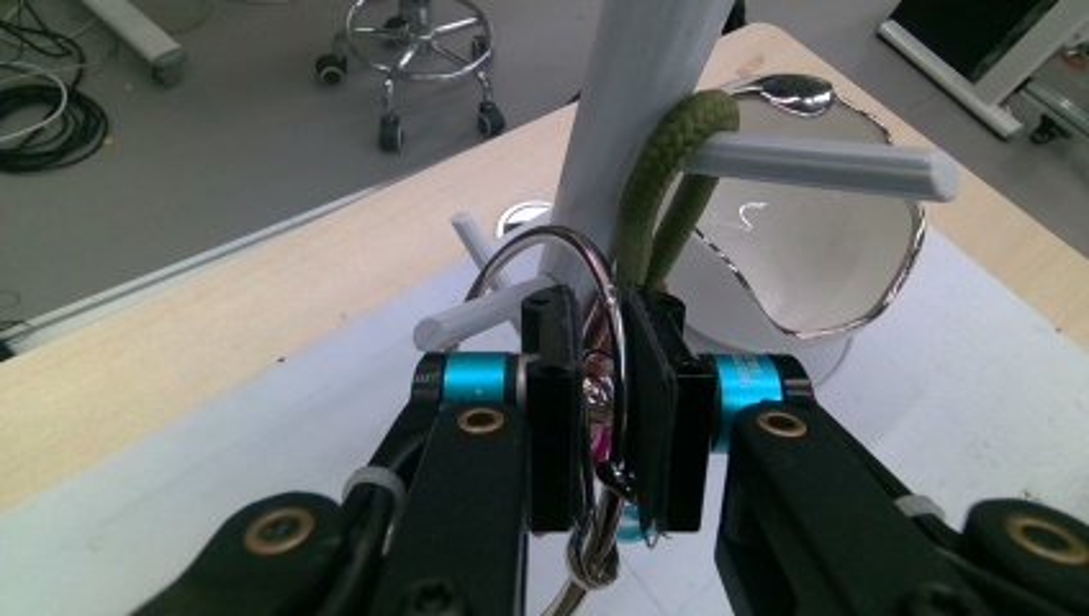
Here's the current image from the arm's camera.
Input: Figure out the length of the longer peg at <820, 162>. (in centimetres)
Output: roughly 4.0 cm
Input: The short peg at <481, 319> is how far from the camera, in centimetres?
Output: roughly 10.3 cm
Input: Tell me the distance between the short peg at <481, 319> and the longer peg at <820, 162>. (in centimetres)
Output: roughly 6.2 cm
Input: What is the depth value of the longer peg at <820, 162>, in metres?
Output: roughly 0.086 m
